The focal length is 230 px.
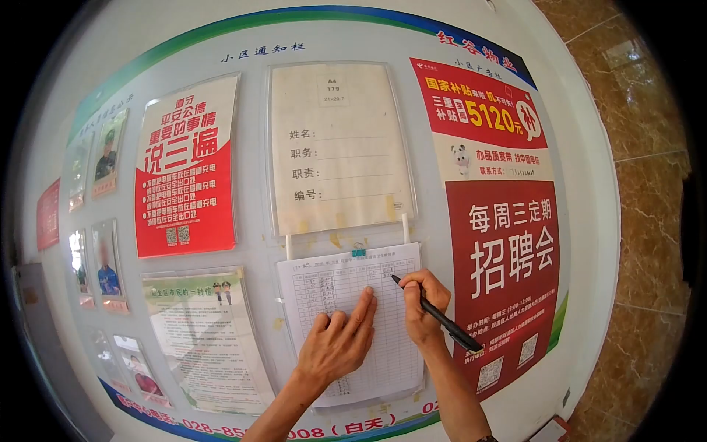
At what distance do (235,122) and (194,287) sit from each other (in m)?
0.266

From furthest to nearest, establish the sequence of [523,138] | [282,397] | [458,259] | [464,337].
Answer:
[523,138]
[458,259]
[282,397]
[464,337]

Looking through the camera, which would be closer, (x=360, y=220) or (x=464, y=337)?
(x=464, y=337)

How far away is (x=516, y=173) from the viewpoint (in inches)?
15.29

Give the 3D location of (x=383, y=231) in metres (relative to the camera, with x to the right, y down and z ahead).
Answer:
(0.046, 0.003, 0.337)

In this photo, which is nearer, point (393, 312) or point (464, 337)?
point (464, 337)

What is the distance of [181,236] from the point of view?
0.900 feet

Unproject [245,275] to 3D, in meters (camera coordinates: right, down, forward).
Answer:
(-0.158, 0.067, 0.301)

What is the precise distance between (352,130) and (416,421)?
588 millimetres

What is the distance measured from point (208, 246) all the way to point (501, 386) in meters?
0.721

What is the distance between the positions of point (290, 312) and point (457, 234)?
300 millimetres

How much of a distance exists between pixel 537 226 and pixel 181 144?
73.8 cm

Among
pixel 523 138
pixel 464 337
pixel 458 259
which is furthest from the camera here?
pixel 523 138

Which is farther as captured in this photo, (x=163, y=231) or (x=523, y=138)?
(x=523, y=138)

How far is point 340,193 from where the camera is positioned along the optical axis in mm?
322

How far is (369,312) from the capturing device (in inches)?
12.15

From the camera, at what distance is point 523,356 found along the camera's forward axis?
15.58 inches

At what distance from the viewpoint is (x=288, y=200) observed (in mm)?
310

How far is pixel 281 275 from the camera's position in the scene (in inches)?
11.89

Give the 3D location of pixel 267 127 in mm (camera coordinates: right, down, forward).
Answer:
(-131, -156, 302)

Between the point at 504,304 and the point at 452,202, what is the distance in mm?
252

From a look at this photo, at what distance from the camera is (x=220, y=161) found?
287 millimetres

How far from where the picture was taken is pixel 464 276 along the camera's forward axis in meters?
0.362
